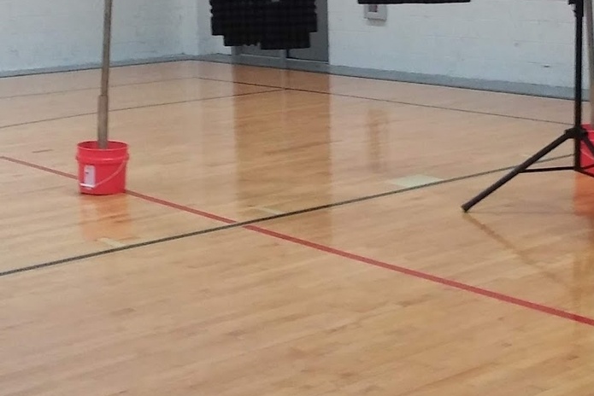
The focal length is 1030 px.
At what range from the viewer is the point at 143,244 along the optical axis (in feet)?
13.9

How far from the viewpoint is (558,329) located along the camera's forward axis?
124 inches

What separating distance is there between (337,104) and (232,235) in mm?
3732

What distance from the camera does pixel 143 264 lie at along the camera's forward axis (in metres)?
3.96

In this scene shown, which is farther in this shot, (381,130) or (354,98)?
(354,98)

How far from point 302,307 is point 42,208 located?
6.27ft

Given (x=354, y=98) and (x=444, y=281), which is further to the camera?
(x=354, y=98)

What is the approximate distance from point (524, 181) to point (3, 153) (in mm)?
3165

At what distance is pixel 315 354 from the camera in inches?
119

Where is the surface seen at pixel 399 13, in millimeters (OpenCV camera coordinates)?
(962, -1733, 9550)

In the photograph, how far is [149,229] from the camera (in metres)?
4.47

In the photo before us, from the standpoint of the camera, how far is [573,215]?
449cm

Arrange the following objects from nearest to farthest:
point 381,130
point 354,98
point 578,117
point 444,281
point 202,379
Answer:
point 202,379 < point 444,281 < point 578,117 < point 381,130 < point 354,98

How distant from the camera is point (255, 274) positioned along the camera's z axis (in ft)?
12.5

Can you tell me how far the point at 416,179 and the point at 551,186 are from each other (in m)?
0.67

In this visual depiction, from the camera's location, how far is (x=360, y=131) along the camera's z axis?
21.9ft

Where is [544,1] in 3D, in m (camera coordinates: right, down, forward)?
(2.02, -1.61, 8.30)

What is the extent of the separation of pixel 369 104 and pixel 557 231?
3.74 m

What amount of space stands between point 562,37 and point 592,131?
320 centimetres

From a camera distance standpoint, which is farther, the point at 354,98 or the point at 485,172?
the point at 354,98

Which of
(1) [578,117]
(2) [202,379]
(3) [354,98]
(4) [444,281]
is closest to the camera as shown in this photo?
(2) [202,379]

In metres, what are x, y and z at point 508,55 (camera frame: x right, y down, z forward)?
(1.81, -1.22, 8.71)

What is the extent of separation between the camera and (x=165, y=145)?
6458mm
